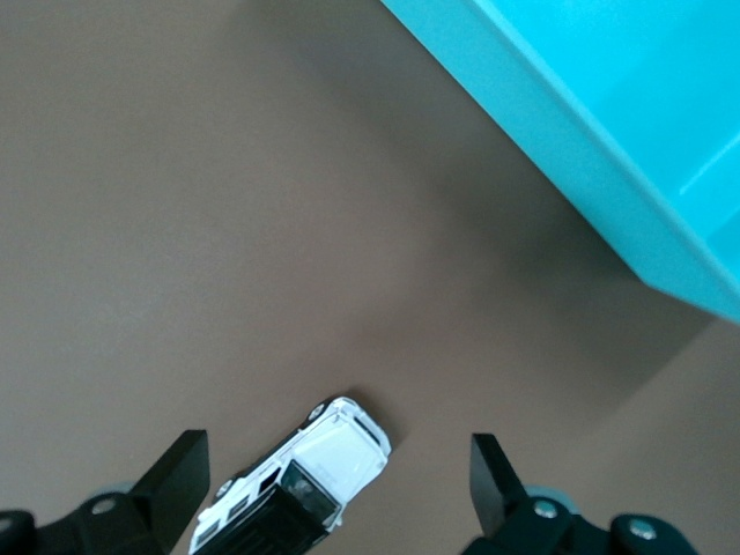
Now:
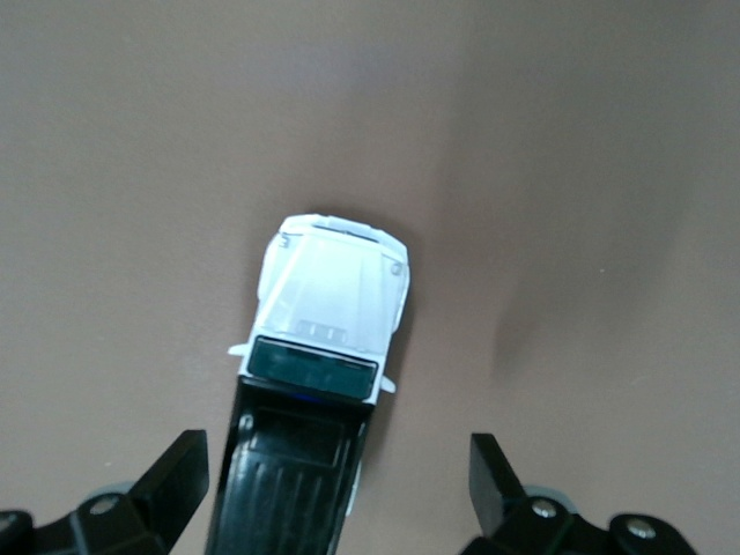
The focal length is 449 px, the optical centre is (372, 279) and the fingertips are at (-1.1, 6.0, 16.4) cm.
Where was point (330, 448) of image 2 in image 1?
[295, 542]
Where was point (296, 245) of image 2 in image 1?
[339, 426]
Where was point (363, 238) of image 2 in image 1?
[373, 438]
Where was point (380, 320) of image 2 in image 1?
[355, 486]
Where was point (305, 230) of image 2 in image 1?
[349, 420]
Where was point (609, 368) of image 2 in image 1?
out of view
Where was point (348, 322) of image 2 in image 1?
[340, 478]
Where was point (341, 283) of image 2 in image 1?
[349, 457]
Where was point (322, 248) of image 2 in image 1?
[351, 434]
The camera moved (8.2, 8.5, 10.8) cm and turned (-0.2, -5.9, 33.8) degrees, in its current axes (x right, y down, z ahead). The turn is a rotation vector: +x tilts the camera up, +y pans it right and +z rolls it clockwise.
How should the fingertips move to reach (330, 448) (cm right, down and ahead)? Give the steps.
Same point in image 1: (295, 542)
Lens distortion: small
Corrected for the turn = (295, 542) rotated by (0.2, 5.9, -33.8) degrees = (498, 527)
Parallax in x = 498 - 330 = 168 px
Pixels from centre = 498 - 372 = 126 px
Depth = (focal length · move right - pixels from centre · move ahead) / parallax = (449 · 8.2 - 126 · 10.8) / 168 = (3681.8 - 1360.8) / 168 = 2321 / 168 = 13.8 cm
Right of the camera = (x - centre x) · depth / focal length = (330 - 372) · 13.8 / 449 = -1.3 cm
Down from the camera = (y - centre y) · depth / focal length = (448 - 279) · 13.8 / 449 = 5.2 cm
From the fingertips = (right, down, depth) - fingertips = (-1.3, 5.2, 13.8) - (-1.1, 6.0, 16.4) = (-0.2, -0.8, -2.6) cm
If I closed now, would that point be between the fingertips? maybe
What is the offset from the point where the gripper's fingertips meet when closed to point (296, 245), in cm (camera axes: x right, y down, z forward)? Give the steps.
Same point in image 1: (339, 426)
Lens distortion: small
Corrected for the turn = (339, 426) rotated by (0.2, 5.9, -33.8) degrees = (470, 406)
Parallax in x = 470 - 296 = 174 px
Pixels from centre = 470 - 372 = 98 px
Depth = (focal length · move right - pixels from centre · move ahead) / parallax = (449 · 8.2 - 98 · 10.8) / 174 = (3681.8 - 1058.4) / 174 = 2623.4 / 174 = 15.1 cm
Right of the camera = (x - centre x) · depth / focal length = (296 - 372) · 15.1 / 449 = -2.6 cm
Down from the camera = (y - centre y) · depth / focal length = (245 - 279) · 15.1 / 449 = -1.1 cm
From the fingertips = (right, down, depth) - fingertips = (-2.6, -1.1, 15.1) - (-1.1, 6.0, 16.4) = (-1.5, -7.1, -1.3) cm
If I closed now, would that point be between the fingertips? no
